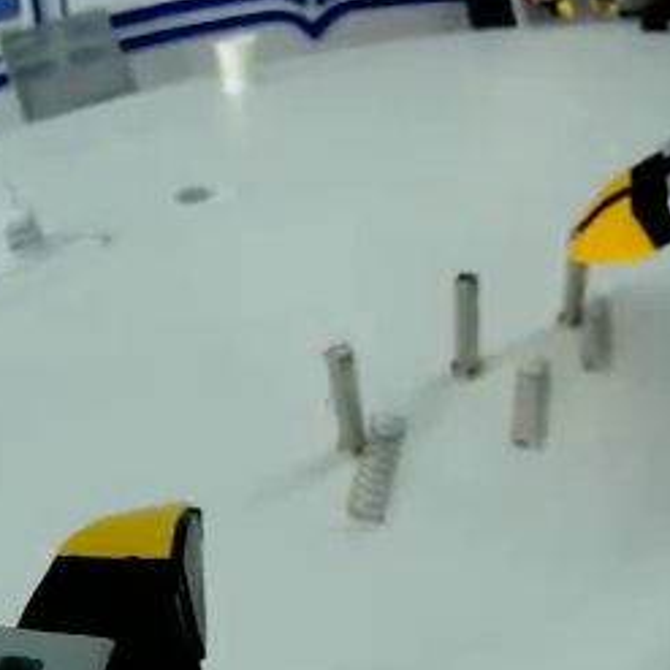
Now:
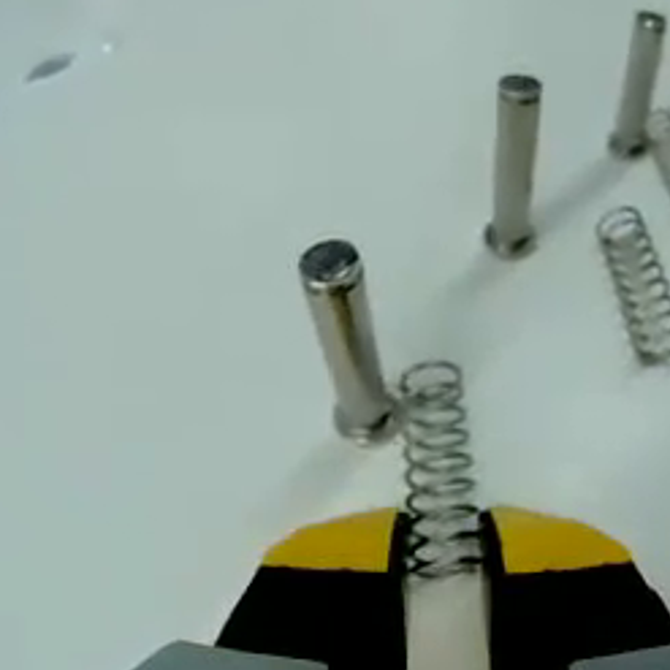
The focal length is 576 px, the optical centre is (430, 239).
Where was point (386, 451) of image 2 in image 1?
[352, 467]
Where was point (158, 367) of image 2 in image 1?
[246, 401]
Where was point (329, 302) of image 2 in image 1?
[337, 365]
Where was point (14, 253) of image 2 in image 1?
[161, 322]
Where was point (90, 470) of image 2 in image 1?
[193, 445]
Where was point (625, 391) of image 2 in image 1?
[503, 458]
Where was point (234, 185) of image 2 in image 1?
[312, 310]
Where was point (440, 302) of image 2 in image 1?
[414, 395]
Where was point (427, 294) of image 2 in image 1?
[408, 389]
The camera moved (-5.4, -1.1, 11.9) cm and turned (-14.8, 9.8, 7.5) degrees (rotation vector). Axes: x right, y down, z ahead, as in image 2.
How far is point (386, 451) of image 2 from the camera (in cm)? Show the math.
Match in image 1: (352, 467)
Lens distortion: too large to triangulate
Estimated depth ~ 13.5 cm
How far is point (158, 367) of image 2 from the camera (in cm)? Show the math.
Match in image 1: (246, 401)
Lens distortion: too large to triangulate
Estimated depth ~ 15.4 cm
